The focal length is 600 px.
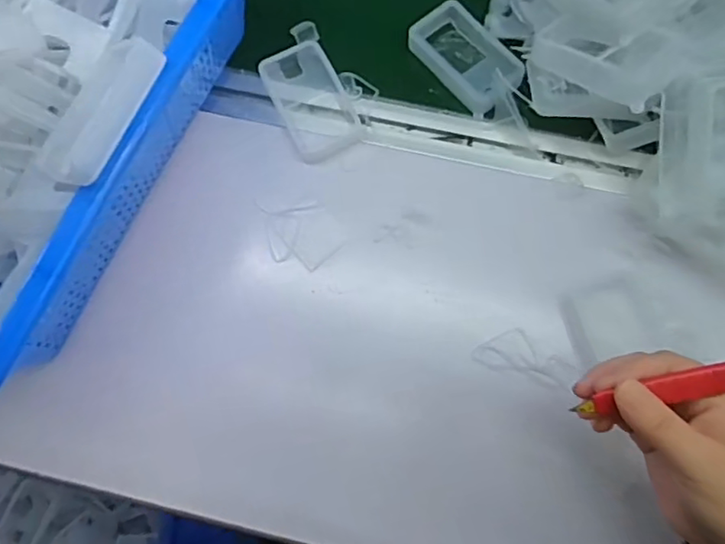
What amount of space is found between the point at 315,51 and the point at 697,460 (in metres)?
0.41

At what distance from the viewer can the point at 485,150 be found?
1.611 feet

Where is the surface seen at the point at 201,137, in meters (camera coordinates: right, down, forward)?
(-0.132, -0.110, 0.505)

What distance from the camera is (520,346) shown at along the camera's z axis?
1.432 ft

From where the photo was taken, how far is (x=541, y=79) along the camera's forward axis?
0.44 metres

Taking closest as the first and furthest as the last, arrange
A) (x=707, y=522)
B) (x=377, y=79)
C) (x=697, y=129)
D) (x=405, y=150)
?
(x=707, y=522) < (x=697, y=129) < (x=405, y=150) < (x=377, y=79)

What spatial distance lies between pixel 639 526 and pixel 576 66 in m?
0.32

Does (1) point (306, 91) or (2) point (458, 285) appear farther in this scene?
(1) point (306, 91)

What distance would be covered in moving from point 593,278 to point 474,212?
0.10 meters

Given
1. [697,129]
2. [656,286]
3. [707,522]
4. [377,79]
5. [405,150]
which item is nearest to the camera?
[707,522]

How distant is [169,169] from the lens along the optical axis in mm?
502

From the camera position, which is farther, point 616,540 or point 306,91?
point 306,91

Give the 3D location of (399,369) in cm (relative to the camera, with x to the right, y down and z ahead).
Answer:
(2.8, 7.3, 45.2)

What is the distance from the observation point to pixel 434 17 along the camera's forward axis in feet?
1.72

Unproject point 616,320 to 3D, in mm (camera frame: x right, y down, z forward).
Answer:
(183, 35, 427)

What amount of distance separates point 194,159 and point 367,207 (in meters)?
0.15

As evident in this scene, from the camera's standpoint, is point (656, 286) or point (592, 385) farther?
point (656, 286)

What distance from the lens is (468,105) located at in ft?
1.64

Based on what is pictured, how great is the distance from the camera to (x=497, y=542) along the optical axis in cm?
41.7

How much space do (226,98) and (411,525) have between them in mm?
367

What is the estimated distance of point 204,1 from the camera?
0.40 metres

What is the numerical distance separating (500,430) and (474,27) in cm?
33.1

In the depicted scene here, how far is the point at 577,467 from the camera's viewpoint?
0.42m
